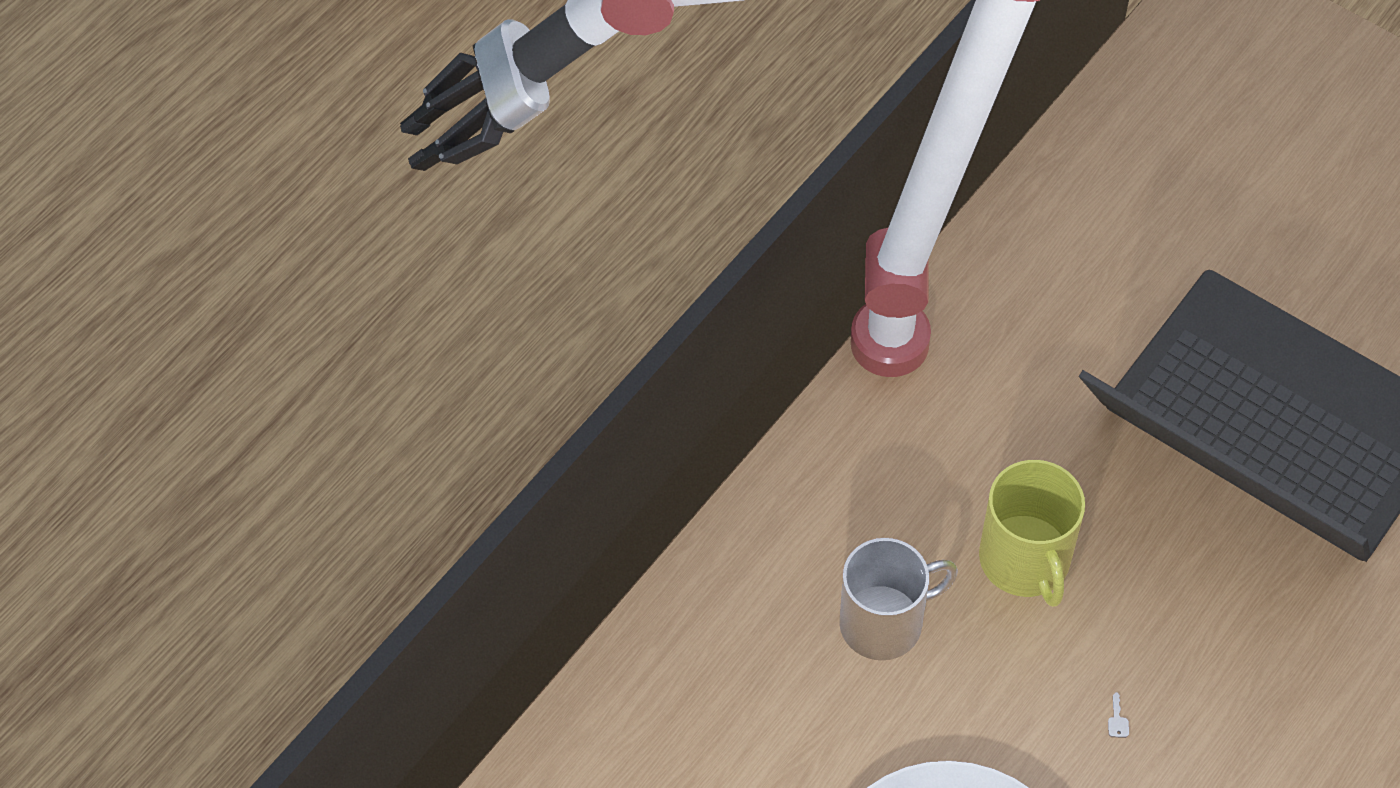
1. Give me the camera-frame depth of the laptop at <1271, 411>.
244 cm
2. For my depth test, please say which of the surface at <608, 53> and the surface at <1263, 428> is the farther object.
the surface at <608, 53>
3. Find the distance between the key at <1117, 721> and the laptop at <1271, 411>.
39 cm
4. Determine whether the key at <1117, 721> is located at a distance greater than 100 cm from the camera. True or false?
true
